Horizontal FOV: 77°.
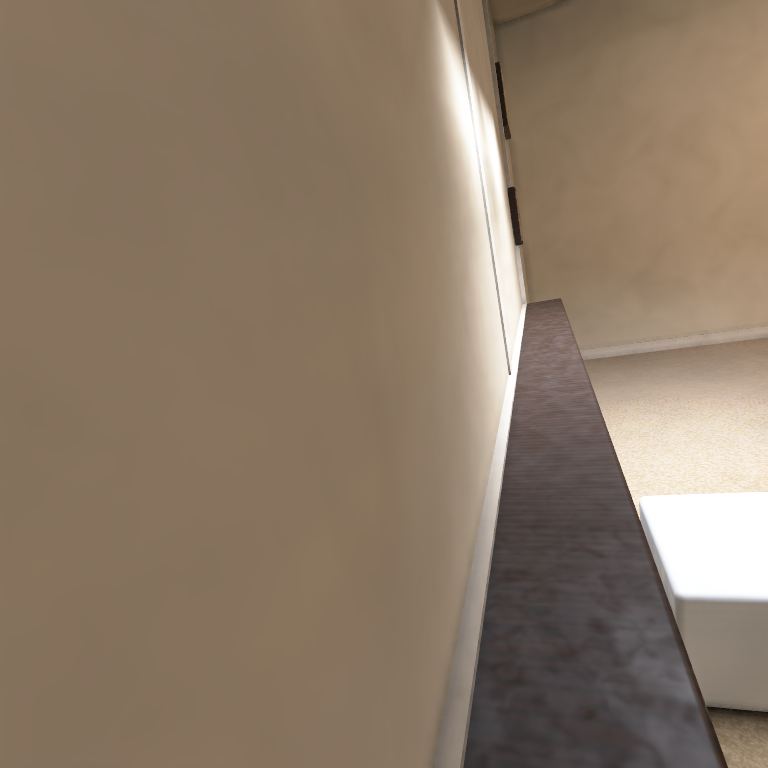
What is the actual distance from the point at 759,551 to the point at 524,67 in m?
3.825

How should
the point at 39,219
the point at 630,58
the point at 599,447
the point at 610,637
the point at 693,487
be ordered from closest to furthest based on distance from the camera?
the point at 39,219 → the point at 610,637 → the point at 599,447 → the point at 693,487 → the point at 630,58

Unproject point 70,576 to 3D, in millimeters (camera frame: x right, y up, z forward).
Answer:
(-86, -53, 132)

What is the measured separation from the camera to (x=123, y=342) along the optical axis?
0.158 meters

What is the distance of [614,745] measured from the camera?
39.3cm

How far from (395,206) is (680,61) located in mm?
4190

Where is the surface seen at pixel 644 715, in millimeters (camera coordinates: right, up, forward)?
(221, -282, 412)

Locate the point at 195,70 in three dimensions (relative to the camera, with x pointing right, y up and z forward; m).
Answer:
(-0.082, 0.136, 0.209)

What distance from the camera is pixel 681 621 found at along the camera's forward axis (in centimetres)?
109.4

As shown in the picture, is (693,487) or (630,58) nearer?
(693,487)

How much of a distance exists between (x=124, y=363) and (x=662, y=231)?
441.7 cm

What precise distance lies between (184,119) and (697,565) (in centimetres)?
136.7

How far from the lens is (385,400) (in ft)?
1.283

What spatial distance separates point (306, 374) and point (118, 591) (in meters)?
0.148

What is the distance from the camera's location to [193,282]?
0.193m

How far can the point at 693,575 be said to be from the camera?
111.9 cm

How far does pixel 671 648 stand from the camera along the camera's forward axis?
468mm

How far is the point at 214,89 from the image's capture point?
22.1 cm

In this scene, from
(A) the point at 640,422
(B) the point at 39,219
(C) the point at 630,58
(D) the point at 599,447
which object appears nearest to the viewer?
(B) the point at 39,219

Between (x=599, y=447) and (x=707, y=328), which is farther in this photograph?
(x=707, y=328)

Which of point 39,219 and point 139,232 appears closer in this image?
point 39,219

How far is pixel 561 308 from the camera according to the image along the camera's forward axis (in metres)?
2.512

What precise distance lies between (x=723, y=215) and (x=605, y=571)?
4077mm
